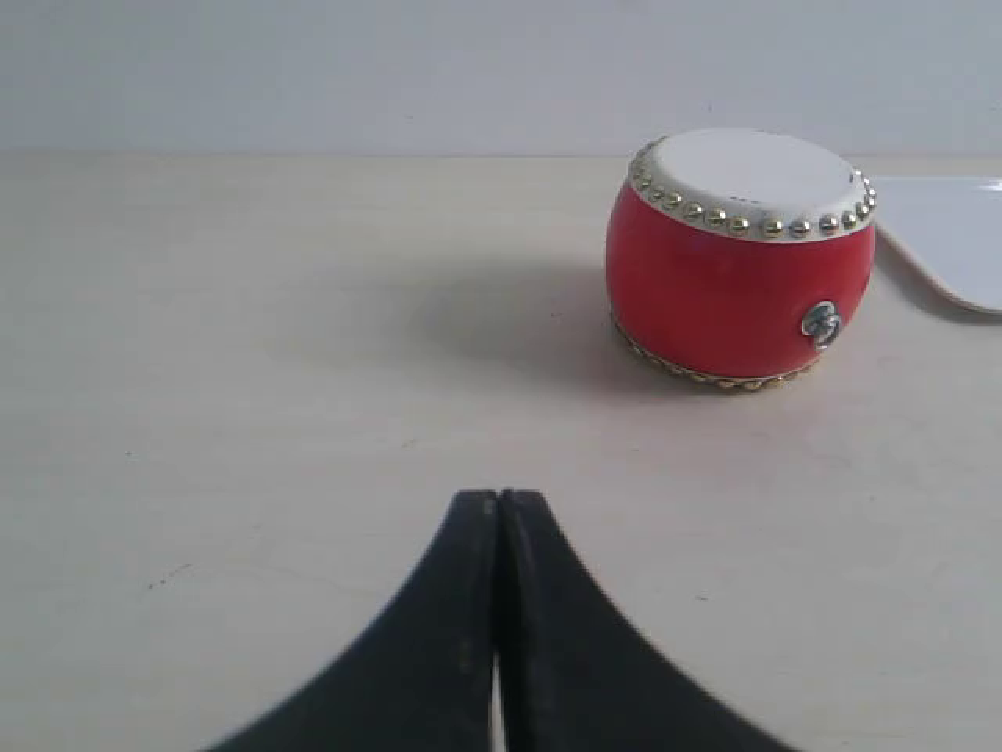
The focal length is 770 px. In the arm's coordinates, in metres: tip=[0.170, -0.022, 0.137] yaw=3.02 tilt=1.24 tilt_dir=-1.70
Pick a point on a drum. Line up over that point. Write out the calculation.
Drum: pixel (736, 259)
Spot straight below the gripper: below the image
Gap right in the image ≈ 0.109 m
Gap up in the image ≈ 0.227 m
Image right, in the arm's axes = (cos(yaw), sin(yaw)) = (cos(3.02), sin(3.02)) = (-0.993, 0.121)
Image up, in the arm's axes = (-sin(yaw), cos(yaw)) = (-0.121, -0.993)
Move = gap right × image right + gap up × image up = 0.109 × (-0.993, 0.121) + 0.227 × (-0.121, -0.993) = (-0.136, -0.212) m
New position = tip + move = (0.170, -0.022) + (-0.136, -0.212) = (0.034, -0.234) m
Distance to move = √((-0.136)² + (-0.212)²) = 0.252 m
Lined up to begin with (within 0.02 m)? 0.252 ≥ 0.02, so no
